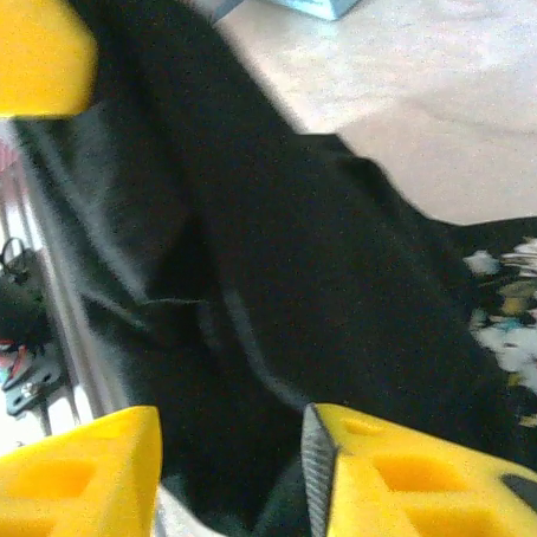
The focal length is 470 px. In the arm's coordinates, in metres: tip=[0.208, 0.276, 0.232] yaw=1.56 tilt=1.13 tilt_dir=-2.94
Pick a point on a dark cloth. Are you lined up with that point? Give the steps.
Dark cloth: pixel (243, 266)
Going straight down, the gripper lands at: (394, 528)
Error right in the picture ≈ 0.009 m (measured parallel to the ground, though from here the point appears left of the landing spot)
Error up in the picture ≈ 0.028 m
Picture right, in the arm's axes = (cos(yaw), sin(yaw)) = (cos(1.56), sin(1.56)) = (0.011, 1.000)
Picture up, in the arm's axes = (-sin(yaw), cos(yaw)) = (-1.000, 0.011)
Move = error right × picture right + error up × picture up = 0.009 × (0.011, 1.000) + 0.028 × (-1.000, 0.011) = (-0.028, 0.009) m
Goal = tip + move = (0.208, 0.276) + (-0.028, 0.009) = (0.180, 0.285) m
Length of the move = √((-0.028)² + 0.009²) = 0.029 m
Lined up (within 0.02 m)? 0.029 ≥ 0.02, so no
